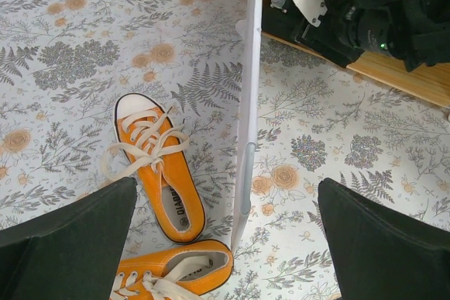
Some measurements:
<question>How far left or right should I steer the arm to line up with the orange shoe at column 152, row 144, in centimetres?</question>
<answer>left: 10.9</answer>
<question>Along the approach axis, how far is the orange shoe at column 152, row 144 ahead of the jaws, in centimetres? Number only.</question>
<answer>19.1</answer>
